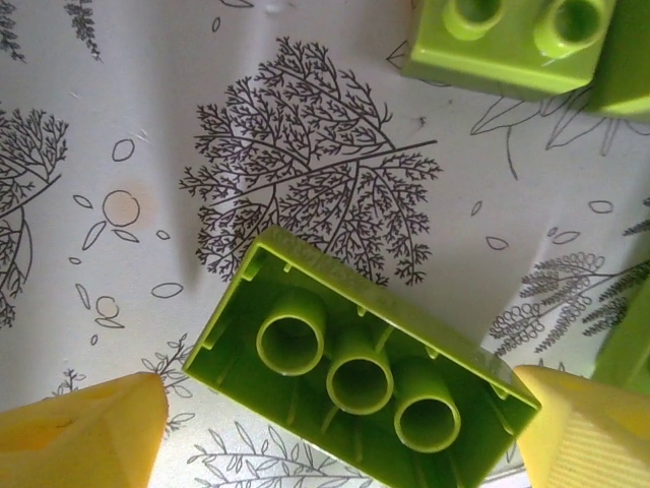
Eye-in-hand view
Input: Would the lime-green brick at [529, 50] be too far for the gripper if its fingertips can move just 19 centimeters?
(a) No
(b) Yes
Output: (a)
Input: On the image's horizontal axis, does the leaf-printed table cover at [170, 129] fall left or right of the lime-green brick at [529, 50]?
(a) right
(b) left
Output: (b)
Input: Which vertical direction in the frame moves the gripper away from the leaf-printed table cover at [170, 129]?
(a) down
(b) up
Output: (a)
